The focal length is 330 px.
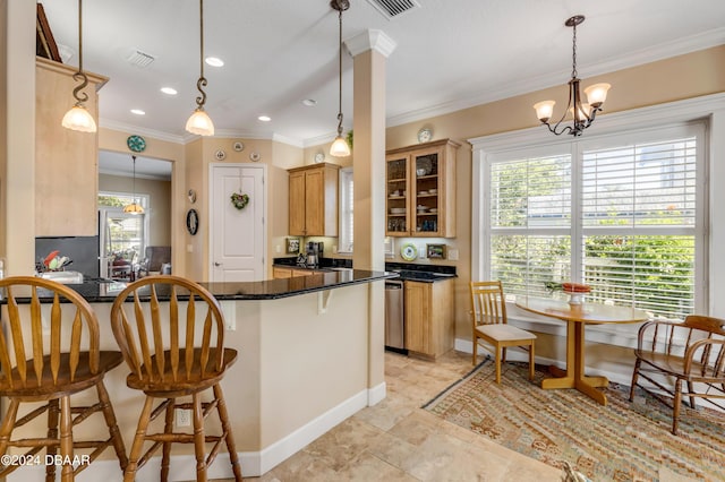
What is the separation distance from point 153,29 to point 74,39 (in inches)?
27.4

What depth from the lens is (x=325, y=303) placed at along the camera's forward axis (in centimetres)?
225

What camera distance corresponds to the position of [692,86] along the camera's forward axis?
2689mm

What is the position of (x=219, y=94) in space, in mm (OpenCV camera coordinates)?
(-1603, -1641, 3746)

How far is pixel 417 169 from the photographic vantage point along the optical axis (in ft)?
13.2

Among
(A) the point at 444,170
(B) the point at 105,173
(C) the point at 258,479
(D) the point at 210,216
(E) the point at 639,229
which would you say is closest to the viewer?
(C) the point at 258,479

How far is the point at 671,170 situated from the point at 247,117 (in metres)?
4.57

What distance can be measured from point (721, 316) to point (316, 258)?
172 inches

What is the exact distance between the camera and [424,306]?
141 inches

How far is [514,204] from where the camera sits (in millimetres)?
3615

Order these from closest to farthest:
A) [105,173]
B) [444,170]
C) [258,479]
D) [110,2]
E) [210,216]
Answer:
[258,479] → [110,2] → [444,170] → [210,216] → [105,173]

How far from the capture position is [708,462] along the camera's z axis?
6.50 ft

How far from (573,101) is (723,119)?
106 centimetres

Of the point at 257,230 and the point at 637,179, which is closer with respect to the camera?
the point at 637,179

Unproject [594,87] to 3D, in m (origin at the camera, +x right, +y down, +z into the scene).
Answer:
(1.59, -1.06, 2.30)

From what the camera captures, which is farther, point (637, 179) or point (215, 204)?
point (215, 204)

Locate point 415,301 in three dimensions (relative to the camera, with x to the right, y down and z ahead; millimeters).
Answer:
(573, 660, 3646)

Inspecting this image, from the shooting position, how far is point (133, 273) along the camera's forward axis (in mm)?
6414

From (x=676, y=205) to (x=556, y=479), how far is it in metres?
2.44

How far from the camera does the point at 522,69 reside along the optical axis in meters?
3.17

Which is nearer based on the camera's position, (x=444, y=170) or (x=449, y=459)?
(x=449, y=459)

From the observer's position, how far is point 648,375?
9.63 ft

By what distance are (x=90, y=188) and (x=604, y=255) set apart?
4236 mm
